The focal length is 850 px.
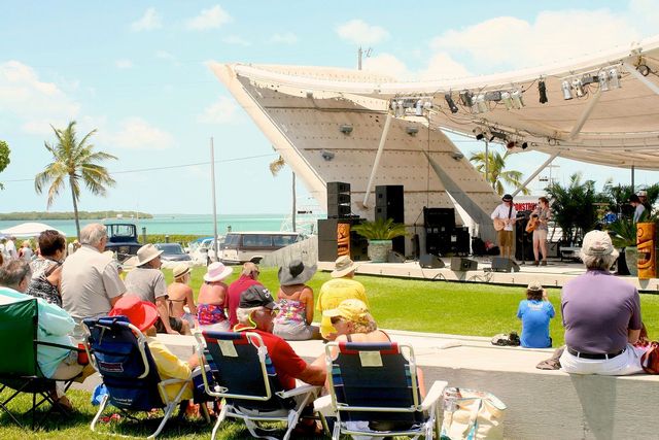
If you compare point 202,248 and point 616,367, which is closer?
point 616,367

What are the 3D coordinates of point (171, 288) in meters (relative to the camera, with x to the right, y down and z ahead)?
(-1.66, 0.71, 8.91)

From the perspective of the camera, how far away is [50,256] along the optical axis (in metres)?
7.29

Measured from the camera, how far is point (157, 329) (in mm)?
7391

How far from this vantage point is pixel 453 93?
17.9 m

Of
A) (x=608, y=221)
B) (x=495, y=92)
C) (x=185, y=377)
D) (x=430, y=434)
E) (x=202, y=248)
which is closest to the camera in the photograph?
(x=430, y=434)

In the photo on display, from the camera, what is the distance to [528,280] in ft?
51.4

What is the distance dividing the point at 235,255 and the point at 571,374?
25704 mm

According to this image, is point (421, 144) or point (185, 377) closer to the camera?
point (185, 377)

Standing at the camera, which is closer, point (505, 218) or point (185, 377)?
point (185, 377)

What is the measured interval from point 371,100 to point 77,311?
1800 cm

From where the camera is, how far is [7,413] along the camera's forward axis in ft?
20.7

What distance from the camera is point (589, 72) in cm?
1505

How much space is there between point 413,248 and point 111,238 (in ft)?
46.0

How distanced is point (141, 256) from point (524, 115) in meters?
15.3

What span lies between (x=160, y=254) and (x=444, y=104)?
13962 mm

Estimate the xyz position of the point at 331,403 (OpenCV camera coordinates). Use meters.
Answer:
(0.01, 1.07, 4.96)

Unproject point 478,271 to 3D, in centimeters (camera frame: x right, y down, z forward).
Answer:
(291, 101, 1658)

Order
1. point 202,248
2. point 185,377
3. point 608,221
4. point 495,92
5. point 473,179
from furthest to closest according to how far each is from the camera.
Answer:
point 202,248 → point 473,179 → point 608,221 → point 495,92 → point 185,377

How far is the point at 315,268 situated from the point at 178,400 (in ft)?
8.10

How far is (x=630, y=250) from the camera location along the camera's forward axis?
47.8 ft

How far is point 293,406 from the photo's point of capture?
5367 mm

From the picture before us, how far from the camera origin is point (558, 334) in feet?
37.3
